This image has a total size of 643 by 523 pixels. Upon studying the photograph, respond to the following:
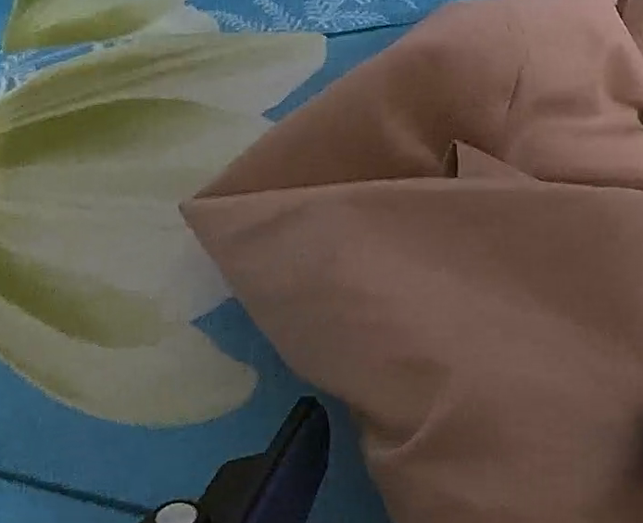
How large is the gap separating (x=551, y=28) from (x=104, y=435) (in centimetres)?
17.4

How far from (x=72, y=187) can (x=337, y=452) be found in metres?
0.123

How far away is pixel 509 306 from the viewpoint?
112 millimetres

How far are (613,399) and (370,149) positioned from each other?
8.6 cm

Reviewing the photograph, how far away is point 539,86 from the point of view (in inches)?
5.97

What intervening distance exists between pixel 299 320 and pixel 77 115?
130mm

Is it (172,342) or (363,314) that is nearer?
(363,314)

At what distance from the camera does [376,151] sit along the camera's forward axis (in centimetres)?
14.6

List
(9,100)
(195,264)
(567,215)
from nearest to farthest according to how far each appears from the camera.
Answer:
(567,215), (195,264), (9,100)

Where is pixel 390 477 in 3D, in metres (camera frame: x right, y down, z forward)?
(0.013, 0.045, 0.114)

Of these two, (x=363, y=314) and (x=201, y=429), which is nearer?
(x=363, y=314)

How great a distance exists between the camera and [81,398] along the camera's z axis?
0.150 metres

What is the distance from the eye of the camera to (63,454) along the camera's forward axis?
5.61 inches

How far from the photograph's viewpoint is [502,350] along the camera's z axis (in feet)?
0.357

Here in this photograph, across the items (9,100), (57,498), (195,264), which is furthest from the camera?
(9,100)

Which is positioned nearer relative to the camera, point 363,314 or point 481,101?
point 363,314

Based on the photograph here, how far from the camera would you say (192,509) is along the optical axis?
0.081 m

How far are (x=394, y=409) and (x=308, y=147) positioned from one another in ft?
0.231

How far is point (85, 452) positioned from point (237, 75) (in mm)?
137

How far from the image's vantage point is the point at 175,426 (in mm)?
147

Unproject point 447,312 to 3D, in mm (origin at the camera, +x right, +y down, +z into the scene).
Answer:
(26, 11, 114)

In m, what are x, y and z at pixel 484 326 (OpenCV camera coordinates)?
(0.033, 0.013, 0.111)

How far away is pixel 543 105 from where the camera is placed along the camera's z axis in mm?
155
